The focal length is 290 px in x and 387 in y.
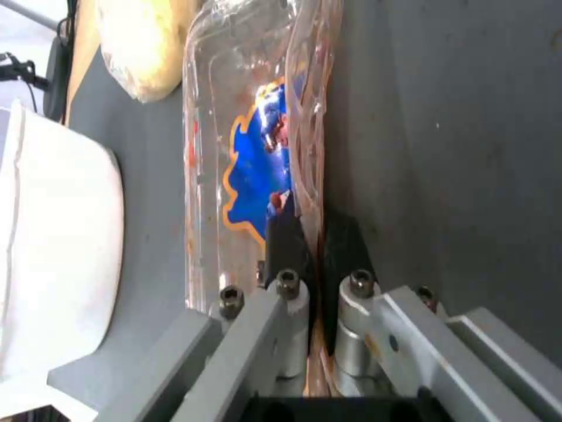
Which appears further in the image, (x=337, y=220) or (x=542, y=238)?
(x=337, y=220)

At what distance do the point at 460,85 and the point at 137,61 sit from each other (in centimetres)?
20.4

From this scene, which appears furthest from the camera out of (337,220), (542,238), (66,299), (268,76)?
(66,299)

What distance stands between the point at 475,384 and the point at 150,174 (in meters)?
0.26

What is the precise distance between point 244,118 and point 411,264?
0.307ft

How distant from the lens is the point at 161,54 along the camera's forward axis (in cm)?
20.2

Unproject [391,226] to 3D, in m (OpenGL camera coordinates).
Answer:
(0.042, -0.004, -0.108)

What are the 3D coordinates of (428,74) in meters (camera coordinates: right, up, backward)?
(0.054, 0.037, -0.104)

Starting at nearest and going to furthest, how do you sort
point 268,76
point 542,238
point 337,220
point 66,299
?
point 542,238 < point 337,220 < point 268,76 < point 66,299

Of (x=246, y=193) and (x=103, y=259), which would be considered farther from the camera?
(x=103, y=259)

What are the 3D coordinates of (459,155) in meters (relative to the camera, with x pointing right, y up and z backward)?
(0.060, 0.014, -0.095)

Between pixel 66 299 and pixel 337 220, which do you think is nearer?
pixel 337 220

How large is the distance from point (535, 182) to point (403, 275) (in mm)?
44

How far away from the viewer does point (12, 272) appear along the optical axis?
0.699 feet

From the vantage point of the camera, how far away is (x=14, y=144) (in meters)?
0.23

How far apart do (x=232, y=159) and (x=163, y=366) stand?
95mm

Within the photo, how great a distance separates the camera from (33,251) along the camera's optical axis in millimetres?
223

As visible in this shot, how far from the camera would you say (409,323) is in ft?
0.23

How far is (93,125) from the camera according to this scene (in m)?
0.40

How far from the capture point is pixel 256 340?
7.0cm

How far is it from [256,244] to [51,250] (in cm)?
19.9

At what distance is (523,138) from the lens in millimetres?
85

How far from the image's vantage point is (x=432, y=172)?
0.10 metres
